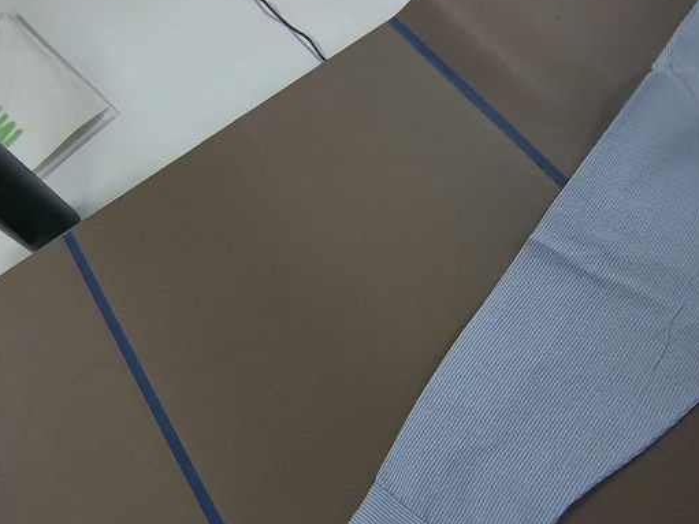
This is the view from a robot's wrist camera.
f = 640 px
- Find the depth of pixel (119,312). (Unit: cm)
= 58.1
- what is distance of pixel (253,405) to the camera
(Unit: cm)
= 52.5
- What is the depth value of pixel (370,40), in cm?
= 67.1
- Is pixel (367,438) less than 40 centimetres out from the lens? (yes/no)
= no
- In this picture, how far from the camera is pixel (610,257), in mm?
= 530
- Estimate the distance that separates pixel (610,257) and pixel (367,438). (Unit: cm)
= 24.7
